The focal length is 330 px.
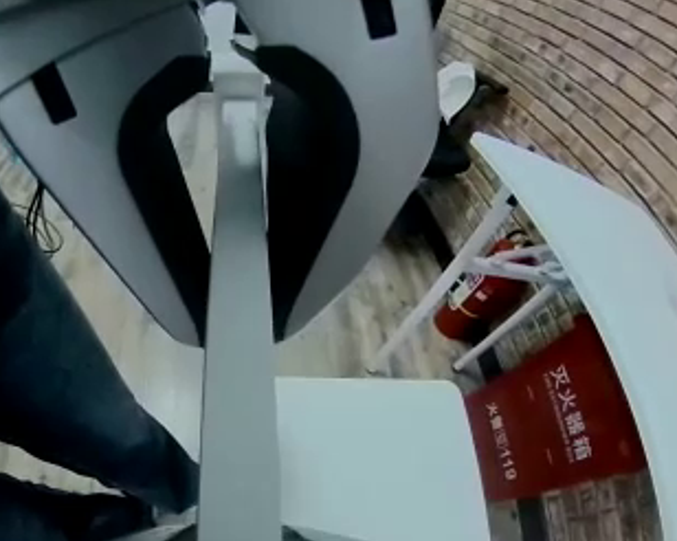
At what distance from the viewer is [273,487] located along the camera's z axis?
2.52 inches

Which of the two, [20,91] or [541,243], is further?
[541,243]

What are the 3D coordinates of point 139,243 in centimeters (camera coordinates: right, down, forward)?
(-5.2, -1.0, 8.1)

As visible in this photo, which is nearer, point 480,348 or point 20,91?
point 20,91

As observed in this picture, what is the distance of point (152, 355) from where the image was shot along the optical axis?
2.712ft

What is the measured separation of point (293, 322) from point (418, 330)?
1.166 metres

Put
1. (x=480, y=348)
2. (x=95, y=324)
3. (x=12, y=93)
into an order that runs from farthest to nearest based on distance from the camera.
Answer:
(x=480, y=348) > (x=95, y=324) > (x=12, y=93)

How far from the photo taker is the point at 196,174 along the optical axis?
148.4 centimetres

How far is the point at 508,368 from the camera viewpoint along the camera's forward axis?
1.115 metres

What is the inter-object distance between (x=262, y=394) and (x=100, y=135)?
7.4cm

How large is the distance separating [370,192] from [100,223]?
0.070 meters

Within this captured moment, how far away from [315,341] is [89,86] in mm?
1046

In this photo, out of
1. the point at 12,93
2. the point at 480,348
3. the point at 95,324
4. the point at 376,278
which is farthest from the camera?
the point at 376,278

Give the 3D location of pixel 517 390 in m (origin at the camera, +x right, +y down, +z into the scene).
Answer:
(0.487, 0.285, 0.847)

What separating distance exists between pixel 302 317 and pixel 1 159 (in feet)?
6.685

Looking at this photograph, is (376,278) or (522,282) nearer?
(522,282)

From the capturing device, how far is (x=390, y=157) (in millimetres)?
85

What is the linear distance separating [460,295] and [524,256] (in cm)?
47.2

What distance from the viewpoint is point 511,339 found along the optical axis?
1.129 metres

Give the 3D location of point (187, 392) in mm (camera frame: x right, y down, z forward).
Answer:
(-396, 317, 787)

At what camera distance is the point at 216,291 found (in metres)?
0.095

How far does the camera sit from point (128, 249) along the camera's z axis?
0.081m

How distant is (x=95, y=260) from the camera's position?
987 mm
